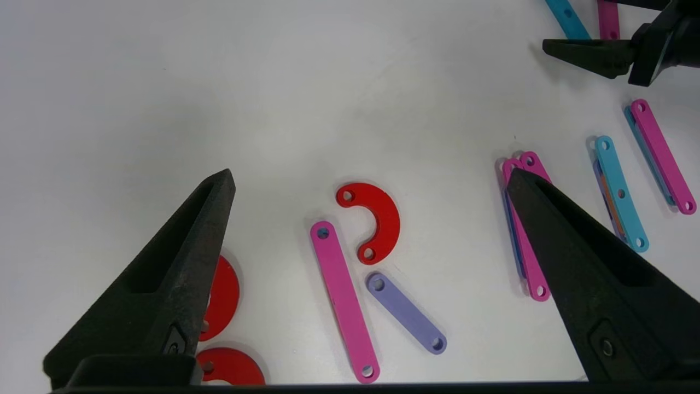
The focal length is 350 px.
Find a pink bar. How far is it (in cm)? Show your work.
Position in the image: (647, 125)
Edges: (635, 100), (690, 214)
Apparent size = sqrt((690 - 635)**2 + (214 - 100)**2) = 127 px
Physical size ~ 12.9 cm
Distance from the camera = focal length * physical size / apparent size = 350 * 12.9 / 127 = 35.6 cm
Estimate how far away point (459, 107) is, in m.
0.329
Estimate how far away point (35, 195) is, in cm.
24.9
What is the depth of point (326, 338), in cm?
27.8
